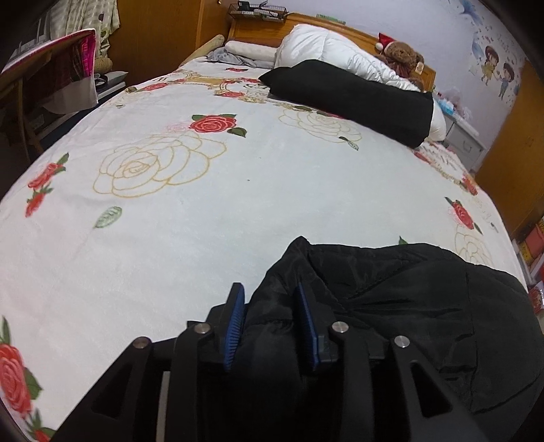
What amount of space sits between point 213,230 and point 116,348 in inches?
5.27

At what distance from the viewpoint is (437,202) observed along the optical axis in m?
0.326

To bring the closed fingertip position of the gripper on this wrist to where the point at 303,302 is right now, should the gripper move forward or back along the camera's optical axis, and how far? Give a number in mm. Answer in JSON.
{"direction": "back", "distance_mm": 31}

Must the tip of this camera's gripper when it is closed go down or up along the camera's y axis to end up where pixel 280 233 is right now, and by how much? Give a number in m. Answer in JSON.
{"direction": "up", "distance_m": 0.035}

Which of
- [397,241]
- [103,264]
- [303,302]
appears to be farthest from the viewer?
[397,241]

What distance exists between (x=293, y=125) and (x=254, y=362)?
1.326ft

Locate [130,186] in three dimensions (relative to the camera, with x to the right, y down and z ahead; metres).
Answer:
(-0.166, -0.057, 0.208)

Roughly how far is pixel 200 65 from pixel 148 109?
63.1 centimetres

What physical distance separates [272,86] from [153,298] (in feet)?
1.895

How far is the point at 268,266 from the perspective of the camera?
175 mm

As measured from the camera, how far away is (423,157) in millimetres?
489

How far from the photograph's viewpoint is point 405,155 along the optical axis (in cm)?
43.2

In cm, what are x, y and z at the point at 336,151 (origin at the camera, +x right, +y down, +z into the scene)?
(12.1, -14.6, 33.7)

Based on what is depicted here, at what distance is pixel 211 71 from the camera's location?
2.209 feet

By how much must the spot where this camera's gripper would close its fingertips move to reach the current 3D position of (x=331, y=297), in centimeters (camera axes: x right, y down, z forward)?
(4.7, 1.3, 1.5)

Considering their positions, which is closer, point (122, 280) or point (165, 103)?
point (122, 280)

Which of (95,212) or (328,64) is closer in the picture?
(95,212)

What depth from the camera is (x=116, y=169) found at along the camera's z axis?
0.736ft

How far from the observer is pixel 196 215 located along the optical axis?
0.641ft

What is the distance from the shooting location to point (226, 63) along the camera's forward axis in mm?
799

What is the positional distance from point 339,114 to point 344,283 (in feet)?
1.686

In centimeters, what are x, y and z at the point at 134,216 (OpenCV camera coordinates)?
(-13.8, -1.8, 18.1)

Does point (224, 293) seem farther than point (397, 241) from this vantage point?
No

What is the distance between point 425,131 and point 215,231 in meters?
0.695

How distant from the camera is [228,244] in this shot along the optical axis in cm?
18.1

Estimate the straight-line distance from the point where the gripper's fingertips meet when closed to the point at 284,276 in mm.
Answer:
19

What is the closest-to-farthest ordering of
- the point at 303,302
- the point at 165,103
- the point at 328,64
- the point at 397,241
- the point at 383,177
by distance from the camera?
1. the point at 303,302
2. the point at 397,241
3. the point at 383,177
4. the point at 165,103
5. the point at 328,64
